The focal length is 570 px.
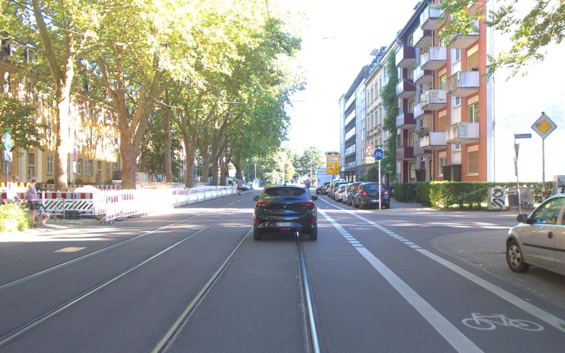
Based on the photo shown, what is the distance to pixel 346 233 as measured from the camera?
54.5 feet

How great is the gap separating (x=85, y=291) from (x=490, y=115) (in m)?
26.8

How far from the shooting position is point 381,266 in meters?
10.4

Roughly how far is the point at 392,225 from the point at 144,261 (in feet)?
34.9

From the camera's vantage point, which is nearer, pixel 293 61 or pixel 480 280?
pixel 480 280

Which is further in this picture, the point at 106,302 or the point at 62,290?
the point at 62,290

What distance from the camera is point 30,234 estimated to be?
1817 cm

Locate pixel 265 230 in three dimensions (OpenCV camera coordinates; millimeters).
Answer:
(-413, 1276, 14203)

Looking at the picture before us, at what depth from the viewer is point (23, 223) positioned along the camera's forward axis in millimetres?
18800

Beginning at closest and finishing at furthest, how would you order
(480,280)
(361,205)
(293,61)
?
(480,280) < (361,205) < (293,61)

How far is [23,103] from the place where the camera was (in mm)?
47475

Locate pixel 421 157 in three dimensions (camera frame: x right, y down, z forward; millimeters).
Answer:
(12011, -1557, 48831)

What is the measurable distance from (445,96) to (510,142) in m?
8.55

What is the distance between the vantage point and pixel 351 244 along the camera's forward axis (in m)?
14.1

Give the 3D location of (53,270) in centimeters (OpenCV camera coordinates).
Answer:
(-406, 159, 1025)

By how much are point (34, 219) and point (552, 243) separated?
1713 centimetres

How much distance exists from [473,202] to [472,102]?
791 centimetres

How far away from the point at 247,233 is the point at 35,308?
10.1 metres

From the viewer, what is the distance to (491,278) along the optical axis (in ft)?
30.5

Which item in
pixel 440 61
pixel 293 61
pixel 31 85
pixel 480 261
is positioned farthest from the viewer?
pixel 293 61

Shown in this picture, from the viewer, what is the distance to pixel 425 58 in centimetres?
3940

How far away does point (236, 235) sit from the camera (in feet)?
53.8

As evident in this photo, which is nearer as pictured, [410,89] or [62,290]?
[62,290]
